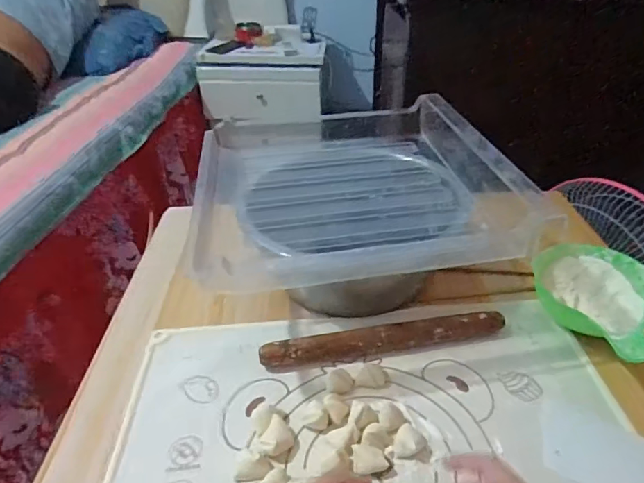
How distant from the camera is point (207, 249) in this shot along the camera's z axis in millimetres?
526

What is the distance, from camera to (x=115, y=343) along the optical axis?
23.74 inches

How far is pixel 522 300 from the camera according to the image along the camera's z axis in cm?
61.2

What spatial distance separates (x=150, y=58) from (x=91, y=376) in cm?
140.8

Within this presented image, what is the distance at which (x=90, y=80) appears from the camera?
152.2 cm

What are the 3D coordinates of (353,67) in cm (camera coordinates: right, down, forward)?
(14.1, -76.1, 211.5)

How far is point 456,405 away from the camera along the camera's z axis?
49.3 centimetres

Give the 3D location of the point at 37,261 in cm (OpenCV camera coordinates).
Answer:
(-55.5, 3.9, 99.2)

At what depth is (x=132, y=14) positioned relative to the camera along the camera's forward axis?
5.823 ft

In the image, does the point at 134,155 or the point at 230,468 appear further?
the point at 134,155

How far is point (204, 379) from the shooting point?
54.0 cm

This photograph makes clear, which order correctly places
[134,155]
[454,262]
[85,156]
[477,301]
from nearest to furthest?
[454,262] → [477,301] → [85,156] → [134,155]

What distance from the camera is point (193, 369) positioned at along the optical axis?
0.553 m

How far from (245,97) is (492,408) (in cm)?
155.8

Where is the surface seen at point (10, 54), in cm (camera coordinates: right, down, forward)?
(-81.0, -48.8, 132.4)

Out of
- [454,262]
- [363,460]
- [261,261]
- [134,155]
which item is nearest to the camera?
[363,460]

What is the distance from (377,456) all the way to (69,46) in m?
1.555

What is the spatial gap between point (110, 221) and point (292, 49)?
0.930m

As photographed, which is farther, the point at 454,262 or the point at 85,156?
the point at 85,156

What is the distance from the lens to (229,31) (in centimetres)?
195.2

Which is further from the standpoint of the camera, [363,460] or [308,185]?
[308,185]

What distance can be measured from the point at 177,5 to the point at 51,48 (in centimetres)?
59.2

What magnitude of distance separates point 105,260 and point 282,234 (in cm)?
81.7
